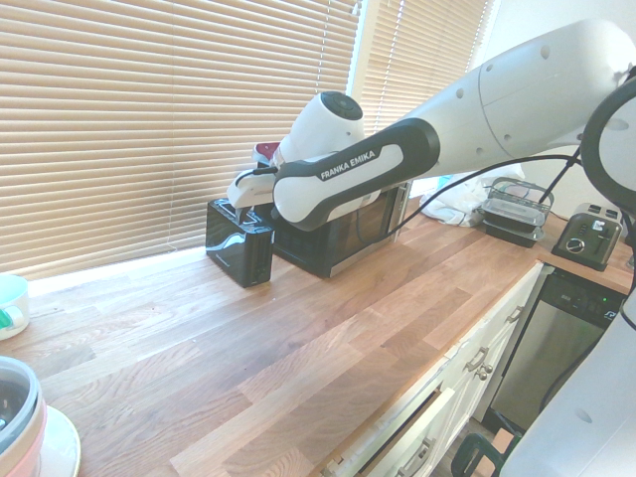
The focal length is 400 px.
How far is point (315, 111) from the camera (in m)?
0.575
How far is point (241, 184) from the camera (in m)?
0.667
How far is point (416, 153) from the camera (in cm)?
42.5
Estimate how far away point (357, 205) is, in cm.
59.6
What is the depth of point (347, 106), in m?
0.580
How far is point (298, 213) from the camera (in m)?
0.539
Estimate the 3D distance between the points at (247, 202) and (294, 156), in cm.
13.1
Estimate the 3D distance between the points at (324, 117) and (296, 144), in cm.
7.0
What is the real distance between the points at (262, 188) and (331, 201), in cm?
21.1
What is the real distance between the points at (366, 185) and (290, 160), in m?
0.210
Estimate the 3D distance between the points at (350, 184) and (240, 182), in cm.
24.6
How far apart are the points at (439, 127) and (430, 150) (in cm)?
2.6
